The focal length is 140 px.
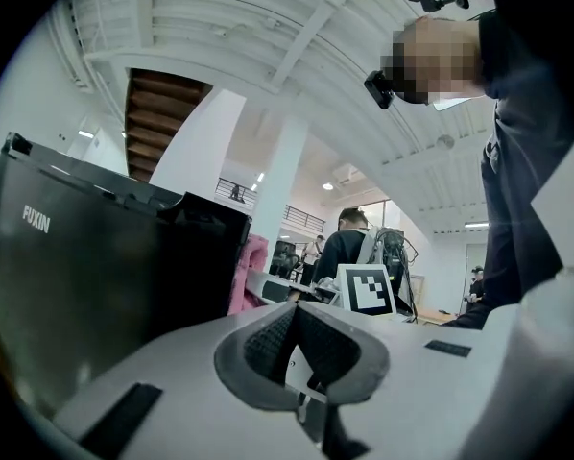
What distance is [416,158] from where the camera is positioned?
147.6 centimetres

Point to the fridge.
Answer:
(88, 278)

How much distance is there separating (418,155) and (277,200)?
6.766ft

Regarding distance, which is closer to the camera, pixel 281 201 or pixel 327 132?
pixel 281 201

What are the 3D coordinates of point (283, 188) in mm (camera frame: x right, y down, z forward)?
(-28, -335, 1153)

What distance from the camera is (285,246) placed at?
90.85 inches

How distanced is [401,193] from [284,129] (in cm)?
246.0

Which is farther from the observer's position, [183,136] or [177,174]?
[177,174]

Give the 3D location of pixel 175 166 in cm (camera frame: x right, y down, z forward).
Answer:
(-103.1, -58.0, 109.8)

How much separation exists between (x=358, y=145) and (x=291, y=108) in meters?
1.03

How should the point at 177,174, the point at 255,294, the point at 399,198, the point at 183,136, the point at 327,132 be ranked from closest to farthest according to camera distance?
the point at 255,294, the point at 183,136, the point at 177,174, the point at 327,132, the point at 399,198

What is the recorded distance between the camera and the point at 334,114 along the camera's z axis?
1478 mm

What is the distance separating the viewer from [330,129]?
58.26 inches

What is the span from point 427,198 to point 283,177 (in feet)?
10.04

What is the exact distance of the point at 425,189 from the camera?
200.2cm

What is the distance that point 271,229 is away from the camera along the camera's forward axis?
1086 mm

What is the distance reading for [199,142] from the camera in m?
1.40

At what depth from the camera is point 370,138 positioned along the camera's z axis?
5.340 feet

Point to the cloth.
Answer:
(244, 278)
